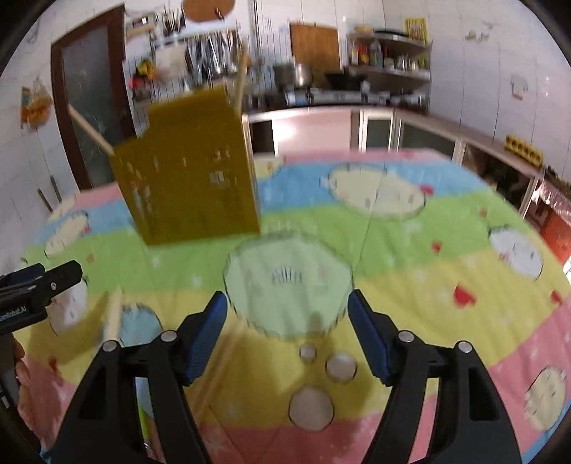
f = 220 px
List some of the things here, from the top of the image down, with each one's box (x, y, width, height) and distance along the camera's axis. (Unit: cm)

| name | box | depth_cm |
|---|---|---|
| metal kitchen utensil | [185, 38, 17, 49] | 95.9 |
| metal pot | [273, 63, 40, 27] | 104.2 |
| gas stove | [284, 88, 104, 19] | 104.7 |
| yellow box | [110, 88, 150, 157] | 19.4 |
| wooden chopstick | [189, 319, 58, 106] | 12.3 |

